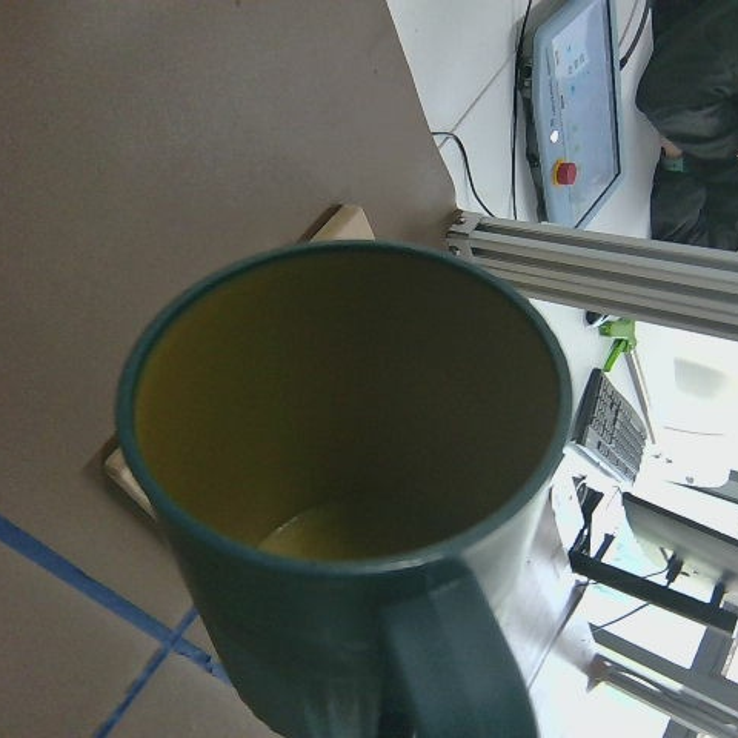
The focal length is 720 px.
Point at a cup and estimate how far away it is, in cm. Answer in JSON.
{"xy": [326, 572], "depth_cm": 9.3}
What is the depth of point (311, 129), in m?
0.463
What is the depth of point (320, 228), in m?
0.494
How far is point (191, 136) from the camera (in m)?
0.393
